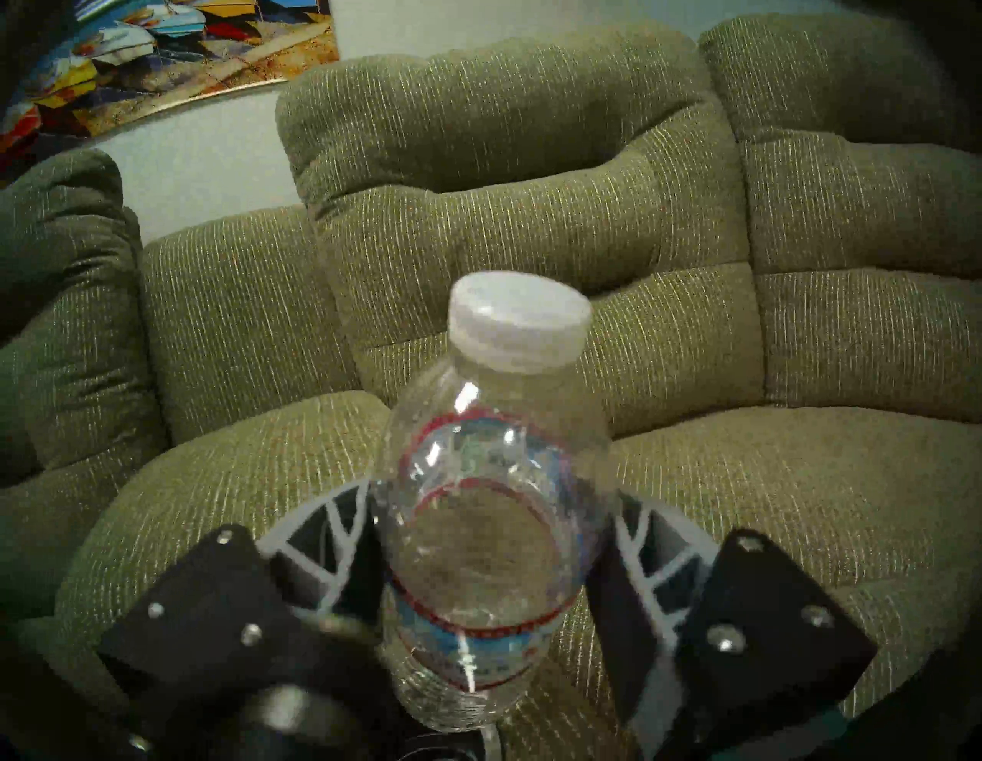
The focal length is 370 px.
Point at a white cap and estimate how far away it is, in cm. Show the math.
Location: (513, 321)
Endpoints: (449, 317), (588, 328)
Apparent size = √((588 − 449)² + (328 − 317)²) = 139 px
Real size ≈ 2.8 cm
Depth = focal length × real size / apparent size = 370 × 2.8 / 139 = 7.5 cm
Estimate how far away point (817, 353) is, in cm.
46.7
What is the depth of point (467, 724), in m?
0.126
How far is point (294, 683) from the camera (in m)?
0.044
